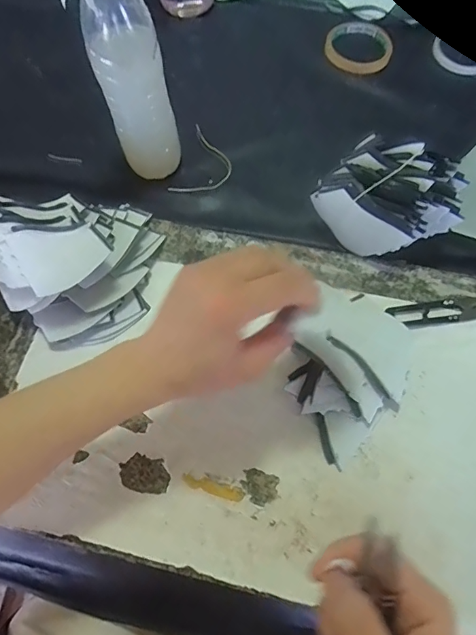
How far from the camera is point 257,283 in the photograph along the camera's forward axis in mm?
256

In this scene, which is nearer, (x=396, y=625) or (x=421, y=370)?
(x=396, y=625)

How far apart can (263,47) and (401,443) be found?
552 millimetres

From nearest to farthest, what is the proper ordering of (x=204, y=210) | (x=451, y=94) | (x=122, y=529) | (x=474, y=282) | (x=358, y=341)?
(x=122, y=529)
(x=358, y=341)
(x=474, y=282)
(x=204, y=210)
(x=451, y=94)

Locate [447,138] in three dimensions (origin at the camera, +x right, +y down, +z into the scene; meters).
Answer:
(0.252, -0.216, 0.536)

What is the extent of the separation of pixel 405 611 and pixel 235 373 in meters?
0.151

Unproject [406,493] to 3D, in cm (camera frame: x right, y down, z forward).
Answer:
(13.3, 13.8, 34.9)

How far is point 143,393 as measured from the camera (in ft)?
0.892

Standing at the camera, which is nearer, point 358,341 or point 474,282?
point 358,341

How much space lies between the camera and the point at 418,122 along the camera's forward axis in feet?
1.798

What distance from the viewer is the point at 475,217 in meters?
0.447

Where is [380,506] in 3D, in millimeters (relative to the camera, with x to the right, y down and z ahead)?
(111, 147, 345)

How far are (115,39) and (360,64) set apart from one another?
1.116 feet

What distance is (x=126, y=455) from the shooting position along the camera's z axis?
366 millimetres

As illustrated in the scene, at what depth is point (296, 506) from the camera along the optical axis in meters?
0.347

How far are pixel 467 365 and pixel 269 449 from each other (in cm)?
18.9

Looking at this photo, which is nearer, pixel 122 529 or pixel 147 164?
pixel 122 529

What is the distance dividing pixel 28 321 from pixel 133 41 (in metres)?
0.266

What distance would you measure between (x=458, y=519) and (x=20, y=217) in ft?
1.438

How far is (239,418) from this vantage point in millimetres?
373

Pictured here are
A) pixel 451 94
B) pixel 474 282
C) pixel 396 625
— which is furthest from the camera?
pixel 451 94

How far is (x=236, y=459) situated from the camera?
0.362 m

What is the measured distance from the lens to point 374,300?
41.3 centimetres
